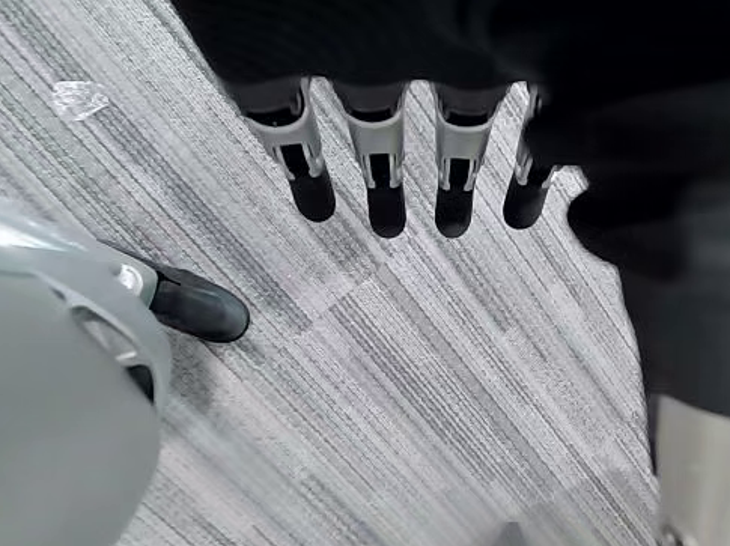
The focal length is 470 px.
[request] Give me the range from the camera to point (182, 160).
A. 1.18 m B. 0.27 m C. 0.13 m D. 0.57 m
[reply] D
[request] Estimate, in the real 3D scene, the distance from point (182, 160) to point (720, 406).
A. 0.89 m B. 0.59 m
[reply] B
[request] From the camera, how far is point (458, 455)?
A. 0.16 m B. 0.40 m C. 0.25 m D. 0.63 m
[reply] D
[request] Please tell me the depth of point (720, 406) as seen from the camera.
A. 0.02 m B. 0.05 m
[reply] B
